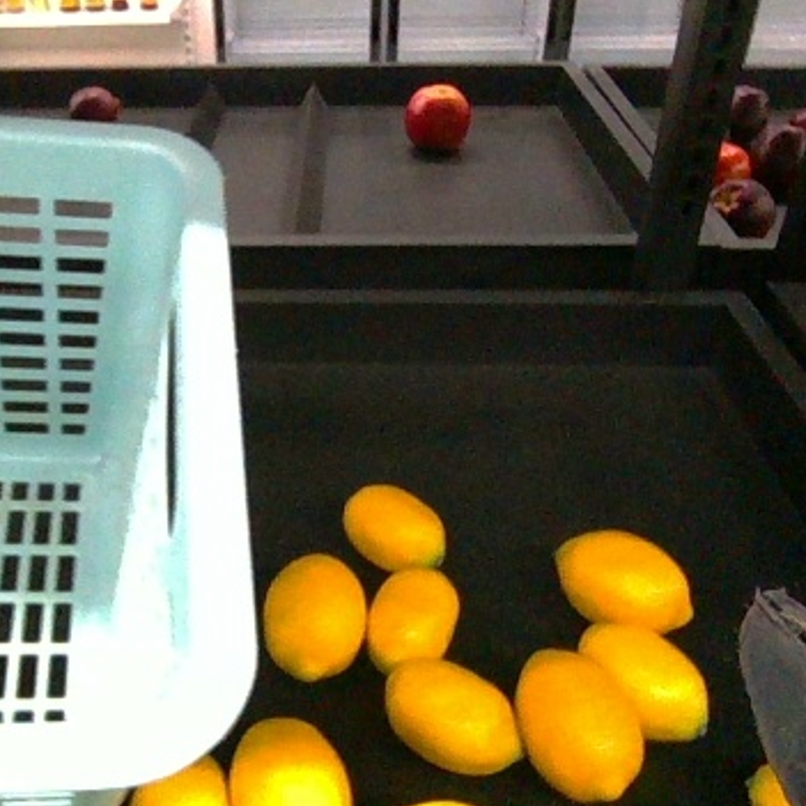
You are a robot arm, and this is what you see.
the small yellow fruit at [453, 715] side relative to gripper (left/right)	Right.
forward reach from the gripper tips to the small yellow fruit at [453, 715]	27 cm.
